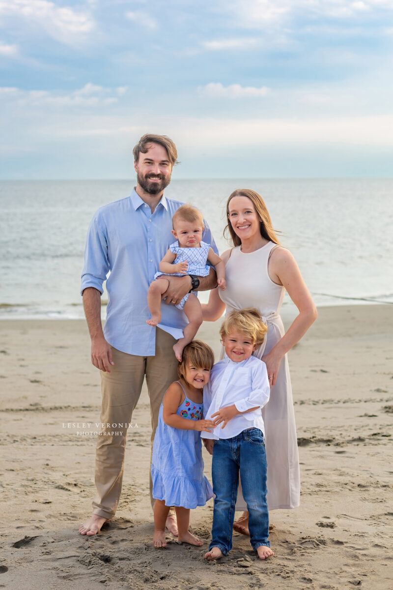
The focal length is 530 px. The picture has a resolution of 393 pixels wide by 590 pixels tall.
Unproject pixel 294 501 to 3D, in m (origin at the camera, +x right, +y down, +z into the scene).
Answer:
(0.60, 1.27, 3.27)

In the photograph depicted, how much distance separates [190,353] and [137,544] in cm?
120

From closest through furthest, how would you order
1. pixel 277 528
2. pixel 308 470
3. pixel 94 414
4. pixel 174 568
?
pixel 174 568, pixel 277 528, pixel 308 470, pixel 94 414

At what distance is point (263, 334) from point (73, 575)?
5.36 feet

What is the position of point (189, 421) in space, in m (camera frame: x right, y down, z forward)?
(-0.04, 0.70, 2.96)

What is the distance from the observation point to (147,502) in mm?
3889

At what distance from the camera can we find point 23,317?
12141mm

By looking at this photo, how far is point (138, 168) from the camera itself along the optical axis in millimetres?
3318

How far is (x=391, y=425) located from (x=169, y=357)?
9.88 ft

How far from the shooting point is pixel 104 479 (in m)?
3.41

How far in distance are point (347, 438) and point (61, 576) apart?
3.04 metres

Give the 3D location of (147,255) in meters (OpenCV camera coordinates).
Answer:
(-0.30, -0.24, 3.29)

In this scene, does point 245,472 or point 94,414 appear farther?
point 94,414

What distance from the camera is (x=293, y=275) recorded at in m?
3.09

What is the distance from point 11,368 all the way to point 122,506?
426 centimetres

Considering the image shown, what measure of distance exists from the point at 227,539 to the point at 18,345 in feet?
22.0

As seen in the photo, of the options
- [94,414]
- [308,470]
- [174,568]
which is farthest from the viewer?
[94,414]

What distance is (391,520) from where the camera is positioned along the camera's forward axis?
3.42 m

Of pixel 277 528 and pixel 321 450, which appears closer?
pixel 277 528

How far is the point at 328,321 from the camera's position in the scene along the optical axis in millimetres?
10797

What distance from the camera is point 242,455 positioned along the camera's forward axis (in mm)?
2895

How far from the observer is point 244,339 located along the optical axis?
294cm

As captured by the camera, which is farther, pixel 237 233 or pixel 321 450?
pixel 321 450
